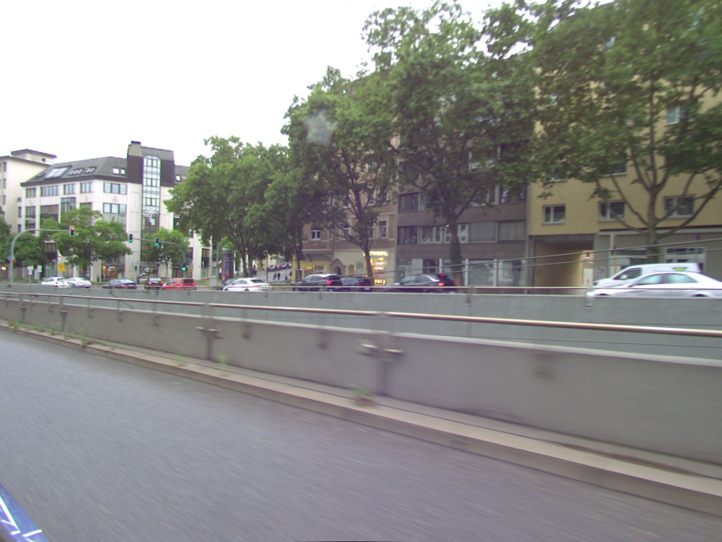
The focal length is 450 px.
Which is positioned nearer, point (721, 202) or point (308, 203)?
point (721, 202)

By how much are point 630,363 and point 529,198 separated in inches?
984

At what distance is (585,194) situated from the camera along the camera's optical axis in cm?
3178

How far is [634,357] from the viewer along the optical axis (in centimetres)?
1133

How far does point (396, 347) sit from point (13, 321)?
12389 millimetres

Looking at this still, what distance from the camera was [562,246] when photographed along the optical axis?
37311mm

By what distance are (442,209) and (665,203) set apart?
547 inches

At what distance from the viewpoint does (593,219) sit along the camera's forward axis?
31.5m

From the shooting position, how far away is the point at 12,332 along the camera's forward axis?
12.1m

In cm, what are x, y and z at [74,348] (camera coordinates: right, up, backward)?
(-596, -155, -925)

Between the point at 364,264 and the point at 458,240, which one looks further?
the point at 364,264

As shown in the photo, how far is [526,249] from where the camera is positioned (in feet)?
114

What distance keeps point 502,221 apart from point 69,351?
32.5 meters

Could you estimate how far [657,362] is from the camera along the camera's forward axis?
11055 millimetres

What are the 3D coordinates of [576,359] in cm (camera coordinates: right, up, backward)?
(581, -231, -1222)

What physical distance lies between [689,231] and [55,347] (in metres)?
32.1

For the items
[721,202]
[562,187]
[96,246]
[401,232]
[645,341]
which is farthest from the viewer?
[96,246]

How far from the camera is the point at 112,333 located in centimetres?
931

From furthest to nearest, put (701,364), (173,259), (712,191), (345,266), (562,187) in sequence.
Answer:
(173,259) > (345,266) > (562,187) > (712,191) > (701,364)

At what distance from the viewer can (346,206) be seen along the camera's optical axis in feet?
132

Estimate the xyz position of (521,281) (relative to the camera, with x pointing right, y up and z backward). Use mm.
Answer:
(12466, -766, -35226)

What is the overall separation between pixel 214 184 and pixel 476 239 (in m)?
25.2

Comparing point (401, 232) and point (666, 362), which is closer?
point (666, 362)
